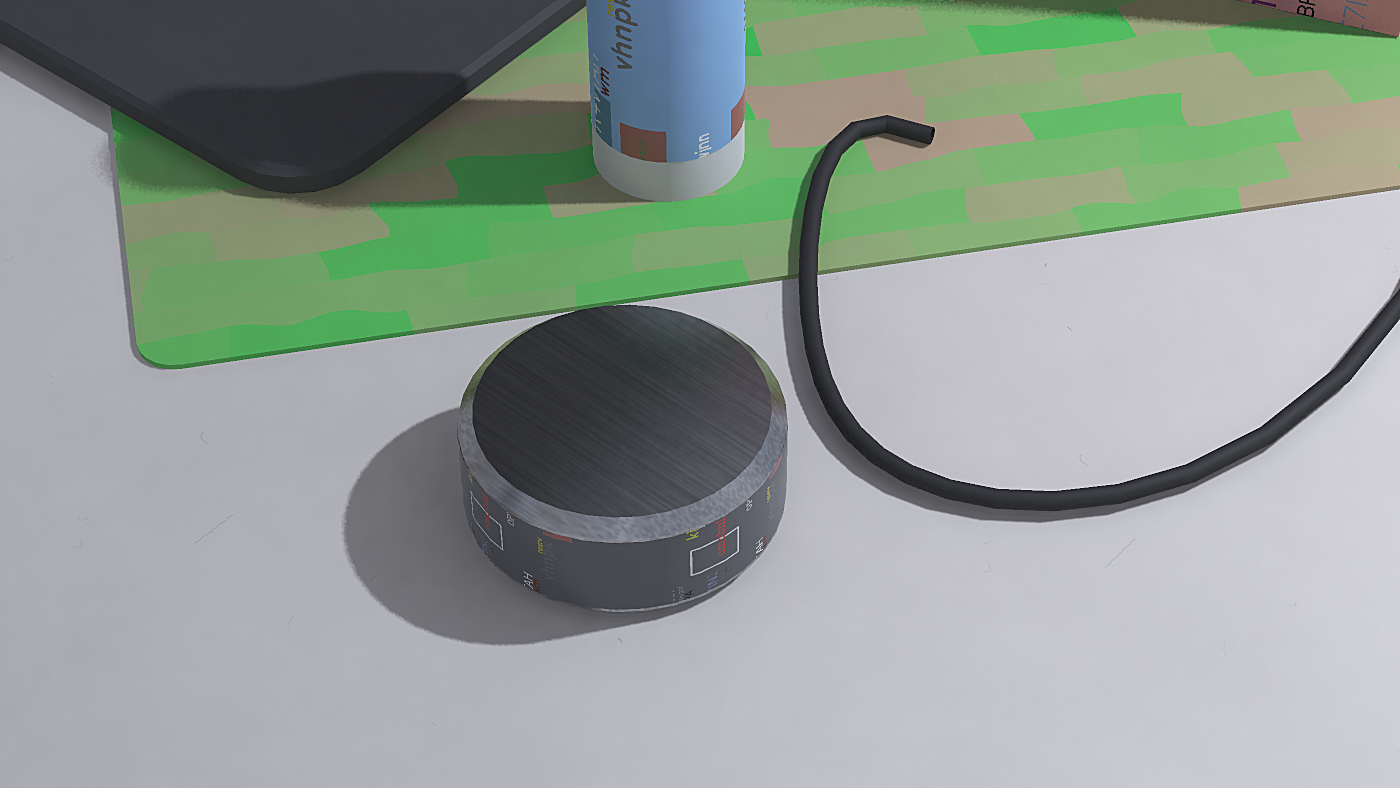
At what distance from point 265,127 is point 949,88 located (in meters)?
0.206

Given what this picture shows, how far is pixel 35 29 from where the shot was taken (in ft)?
3.052

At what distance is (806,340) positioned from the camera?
0.839 metres

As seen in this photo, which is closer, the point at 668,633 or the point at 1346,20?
the point at 668,633

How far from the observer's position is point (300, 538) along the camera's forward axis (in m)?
0.796

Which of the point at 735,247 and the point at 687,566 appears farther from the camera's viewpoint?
the point at 735,247

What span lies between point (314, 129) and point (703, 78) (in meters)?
0.121

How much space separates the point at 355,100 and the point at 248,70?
0.036 meters

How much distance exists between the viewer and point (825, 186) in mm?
884

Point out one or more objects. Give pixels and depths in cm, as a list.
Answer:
- can [623,457]: 76.7 cm

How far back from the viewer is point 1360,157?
89.9 cm

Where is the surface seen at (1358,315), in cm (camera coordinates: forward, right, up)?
(85.3, 18.5, 2.2)

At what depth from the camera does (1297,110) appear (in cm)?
91.4

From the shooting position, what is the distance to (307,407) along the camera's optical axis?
830 millimetres

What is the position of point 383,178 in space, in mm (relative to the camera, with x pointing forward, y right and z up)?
(895, -93, 63)

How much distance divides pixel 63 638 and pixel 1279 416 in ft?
1.066

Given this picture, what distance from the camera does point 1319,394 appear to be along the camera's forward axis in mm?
822
